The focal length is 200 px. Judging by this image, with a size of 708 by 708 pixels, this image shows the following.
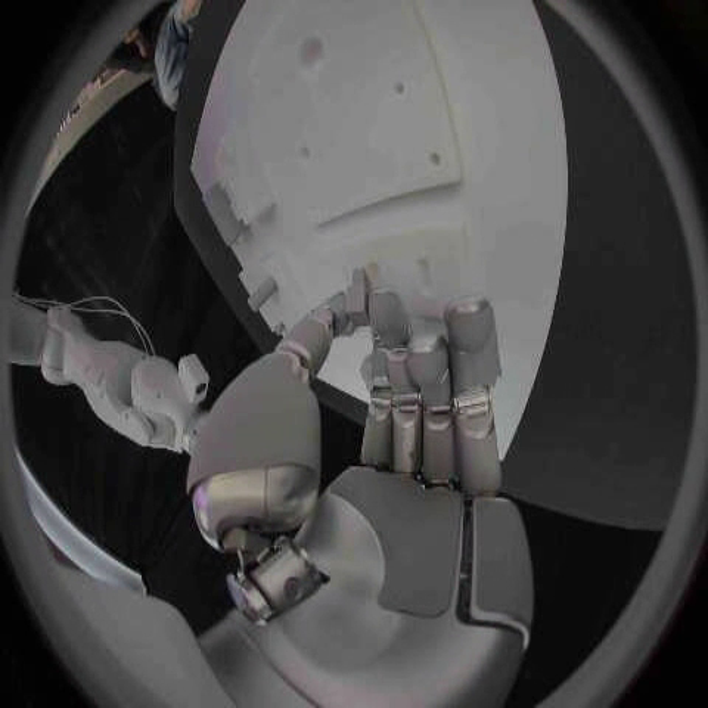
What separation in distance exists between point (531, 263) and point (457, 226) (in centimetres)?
4.4

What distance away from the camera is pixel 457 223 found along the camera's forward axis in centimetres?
8.6

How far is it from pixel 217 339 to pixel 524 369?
77.1cm

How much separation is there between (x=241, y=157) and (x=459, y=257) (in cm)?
18.6

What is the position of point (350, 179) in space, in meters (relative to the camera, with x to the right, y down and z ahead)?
(-0.004, -0.082, 0.102)

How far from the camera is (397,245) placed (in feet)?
0.371

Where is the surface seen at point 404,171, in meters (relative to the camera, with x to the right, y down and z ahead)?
(0.024, -0.073, 0.083)

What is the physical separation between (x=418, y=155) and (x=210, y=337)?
72.3 cm

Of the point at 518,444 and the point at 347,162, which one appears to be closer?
the point at 347,162

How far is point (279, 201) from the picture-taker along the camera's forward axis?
154 mm

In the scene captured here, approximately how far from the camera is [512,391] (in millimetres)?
133

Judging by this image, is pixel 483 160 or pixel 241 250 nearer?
pixel 483 160

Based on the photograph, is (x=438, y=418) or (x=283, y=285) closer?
(x=438, y=418)

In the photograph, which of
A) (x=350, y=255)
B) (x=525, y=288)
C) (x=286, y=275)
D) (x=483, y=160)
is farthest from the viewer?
(x=286, y=275)

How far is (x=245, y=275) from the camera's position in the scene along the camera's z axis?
276mm

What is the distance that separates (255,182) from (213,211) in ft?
0.257

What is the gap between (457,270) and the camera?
0.100 meters

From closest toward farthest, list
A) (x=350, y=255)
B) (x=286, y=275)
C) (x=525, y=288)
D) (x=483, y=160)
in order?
(x=483, y=160)
(x=525, y=288)
(x=350, y=255)
(x=286, y=275)

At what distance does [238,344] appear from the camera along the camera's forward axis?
653 mm

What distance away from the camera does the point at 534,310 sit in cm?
9.0

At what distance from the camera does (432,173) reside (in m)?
0.077

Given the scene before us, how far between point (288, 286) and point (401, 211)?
151 millimetres

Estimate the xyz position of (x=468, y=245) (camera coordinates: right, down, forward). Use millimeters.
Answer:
(62, -48, 96)
